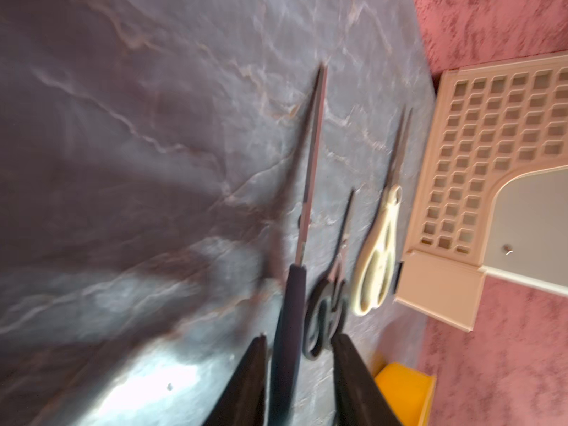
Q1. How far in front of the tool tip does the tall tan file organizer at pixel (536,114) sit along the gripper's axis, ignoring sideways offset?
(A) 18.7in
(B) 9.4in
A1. (B)

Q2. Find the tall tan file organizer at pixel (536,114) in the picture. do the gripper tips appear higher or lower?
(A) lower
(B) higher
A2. (A)

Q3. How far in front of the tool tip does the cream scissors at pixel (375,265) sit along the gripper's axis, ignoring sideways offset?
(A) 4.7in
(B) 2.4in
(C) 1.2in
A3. (A)

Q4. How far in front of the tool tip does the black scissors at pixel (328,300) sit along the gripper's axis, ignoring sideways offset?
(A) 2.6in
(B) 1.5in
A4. (A)

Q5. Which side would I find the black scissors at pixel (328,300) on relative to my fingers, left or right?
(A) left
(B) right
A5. (B)

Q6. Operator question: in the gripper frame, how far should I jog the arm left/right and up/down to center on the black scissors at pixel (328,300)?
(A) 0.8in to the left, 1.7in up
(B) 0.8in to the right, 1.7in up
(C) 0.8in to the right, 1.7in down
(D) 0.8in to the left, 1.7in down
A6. (C)

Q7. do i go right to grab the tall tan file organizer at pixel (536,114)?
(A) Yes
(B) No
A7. (A)

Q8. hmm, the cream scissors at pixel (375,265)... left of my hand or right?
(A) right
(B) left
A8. (A)

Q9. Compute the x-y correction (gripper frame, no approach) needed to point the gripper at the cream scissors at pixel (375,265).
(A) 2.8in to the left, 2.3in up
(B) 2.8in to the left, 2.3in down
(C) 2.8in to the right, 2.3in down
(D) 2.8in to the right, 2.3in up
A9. (C)

